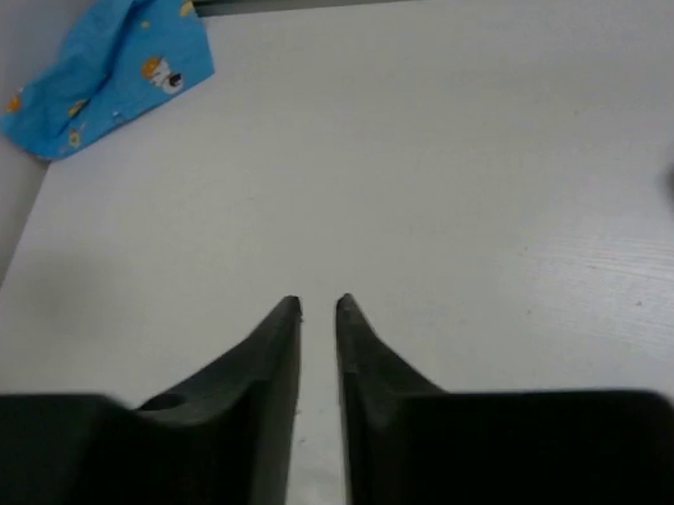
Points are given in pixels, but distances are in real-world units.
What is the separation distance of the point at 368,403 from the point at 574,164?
0.462m

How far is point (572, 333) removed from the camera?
1.403 feet

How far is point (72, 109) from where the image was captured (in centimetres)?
75.8

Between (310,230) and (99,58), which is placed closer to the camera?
(310,230)

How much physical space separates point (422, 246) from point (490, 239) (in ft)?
0.213

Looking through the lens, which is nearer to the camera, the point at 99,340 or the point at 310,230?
the point at 310,230

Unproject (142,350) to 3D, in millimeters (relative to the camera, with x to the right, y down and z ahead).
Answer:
(-231, 117, 601)

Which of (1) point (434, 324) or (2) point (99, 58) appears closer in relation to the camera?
(1) point (434, 324)

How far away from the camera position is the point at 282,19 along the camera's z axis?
0.673m

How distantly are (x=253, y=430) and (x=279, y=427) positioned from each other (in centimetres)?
2.8

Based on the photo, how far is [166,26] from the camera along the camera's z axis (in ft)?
2.361

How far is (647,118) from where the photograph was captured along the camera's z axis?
0.454 meters

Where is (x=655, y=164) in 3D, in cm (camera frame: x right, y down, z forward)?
(28.1, -7.8, 44.0)

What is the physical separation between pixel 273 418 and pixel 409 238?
1.409 ft

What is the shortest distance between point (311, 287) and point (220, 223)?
153 millimetres

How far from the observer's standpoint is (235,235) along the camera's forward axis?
1.953 feet

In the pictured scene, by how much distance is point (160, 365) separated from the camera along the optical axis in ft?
1.917

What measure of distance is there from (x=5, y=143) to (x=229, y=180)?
38.5 cm

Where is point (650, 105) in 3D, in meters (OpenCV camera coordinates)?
(0.288, -0.135, 0.456)

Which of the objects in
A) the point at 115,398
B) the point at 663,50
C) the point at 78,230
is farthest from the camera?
the point at 78,230

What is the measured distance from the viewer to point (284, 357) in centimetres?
10.4

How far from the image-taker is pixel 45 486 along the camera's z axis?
0.030 m

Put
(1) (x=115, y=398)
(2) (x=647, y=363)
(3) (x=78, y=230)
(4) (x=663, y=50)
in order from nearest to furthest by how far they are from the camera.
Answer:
(2) (x=647, y=363)
(4) (x=663, y=50)
(1) (x=115, y=398)
(3) (x=78, y=230)
